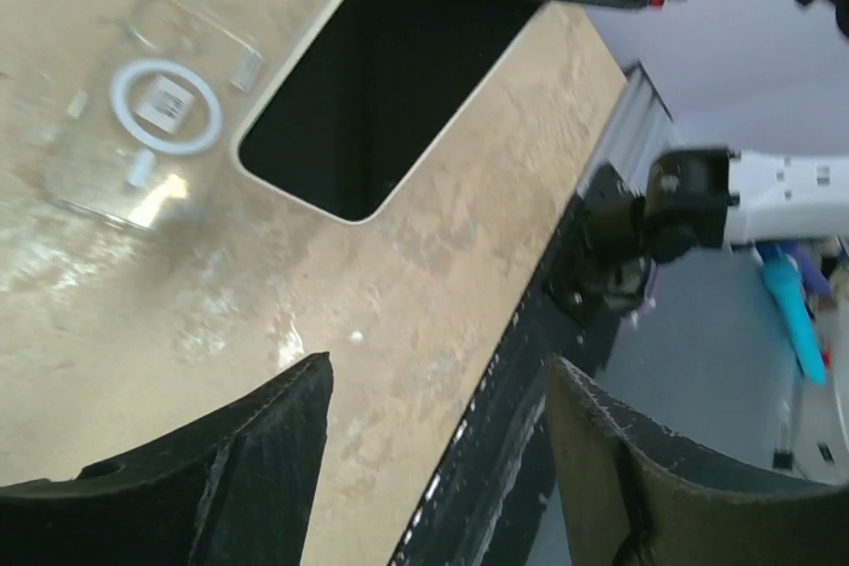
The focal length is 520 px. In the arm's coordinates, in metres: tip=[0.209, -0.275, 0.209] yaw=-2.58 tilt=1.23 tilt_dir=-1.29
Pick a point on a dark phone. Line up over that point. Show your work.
Dark phone: at (393, 93)
Going straight down, the gripper lands at: (231, 396)
Gap right in the picture ≈ 0.000 m
Gap up in the picture ≈ 0.109 m
Picture right, in the arm's axes = (cos(yaw), sin(yaw)) = (cos(-2.58), sin(-2.58)) = (-0.846, -0.533)
Picture up, in the arm's axes = (-sin(yaw), cos(yaw)) = (0.533, -0.846)
Move = gap right × picture right + gap up × picture up = 0.000 × (-0.846, -0.533) + 0.109 × (0.533, -0.846) = (0.058, -0.092) m
Target = tip + move = (0.209, -0.275) + (0.058, -0.092) = (0.267, -0.367) m
Length of the move = √(0.058² + (-0.092)²) = 0.109 m
Already lined up (within 0.02 m)? 0.109 ≥ 0.02, so no
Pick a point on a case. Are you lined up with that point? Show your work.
Case: at (150, 106)
Going straight down, the gripper lands at: (231, 396)
Gap right in the picture ≈ -0.067 m
Gap up in the picture ≈ 0.160 m
Picture right, in the arm's axes = (cos(yaw), sin(yaw)) = (cos(-2.58), sin(-2.58)) = (-0.846, -0.533)
Picture up, in the arm's axes = (-sin(yaw), cos(yaw)) = (0.533, -0.846)
Move = gap right × picture right + gap up × picture up = -0.067 × (-0.846, -0.533) + 0.160 × (0.533, -0.846) = (0.142, -0.100) m
Target = tip + move = (0.209, -0.275) + (0.142, -0.100) = (0.351, -0.375) m
Length of the move = √(0.142² + (-0.100)²) = 0.174 m
Lined up (within 0.02 m)? 0.174 ≥ 0.02, so no
